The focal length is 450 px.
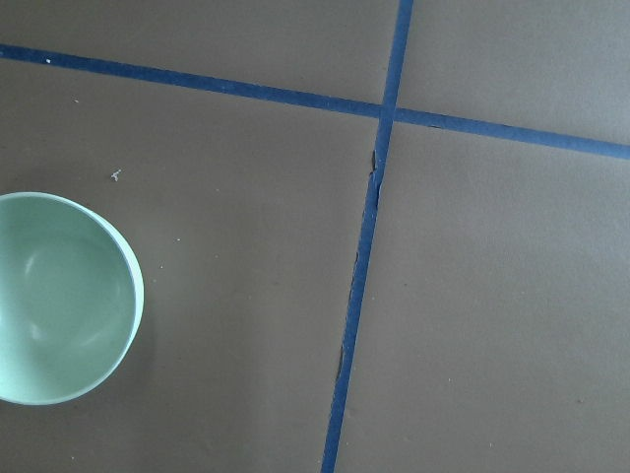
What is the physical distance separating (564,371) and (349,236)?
0.194 meters

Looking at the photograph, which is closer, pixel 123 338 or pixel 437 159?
pixel 123 338

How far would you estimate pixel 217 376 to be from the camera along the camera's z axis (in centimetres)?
34.5

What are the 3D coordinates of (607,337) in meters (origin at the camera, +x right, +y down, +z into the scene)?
(0.222, 0.078, 0.346)

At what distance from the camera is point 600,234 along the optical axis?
1.119ft

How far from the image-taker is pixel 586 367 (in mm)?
347

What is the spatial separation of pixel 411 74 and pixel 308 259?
15.5 centimetres

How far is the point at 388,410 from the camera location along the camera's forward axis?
34.7 centimetres

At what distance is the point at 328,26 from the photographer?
12.93 inches

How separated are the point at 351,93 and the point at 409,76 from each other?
43mm

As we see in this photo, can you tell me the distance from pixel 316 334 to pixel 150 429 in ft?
0.480

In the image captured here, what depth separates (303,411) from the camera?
0.347 meters

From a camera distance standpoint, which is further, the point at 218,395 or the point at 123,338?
the point at 218,395

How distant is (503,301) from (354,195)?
13.8 cm

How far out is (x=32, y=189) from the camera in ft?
1.100

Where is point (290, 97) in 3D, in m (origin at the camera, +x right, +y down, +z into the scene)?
(-0.018, -0.100, 0.332)

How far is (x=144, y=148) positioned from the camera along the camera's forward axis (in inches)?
13.13

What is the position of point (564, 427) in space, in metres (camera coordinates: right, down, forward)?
(0.191, 0.148, 0.349)

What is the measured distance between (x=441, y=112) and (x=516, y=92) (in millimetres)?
57

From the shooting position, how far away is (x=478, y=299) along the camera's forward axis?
0.343 m

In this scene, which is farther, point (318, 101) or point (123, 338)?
point (318, 101)
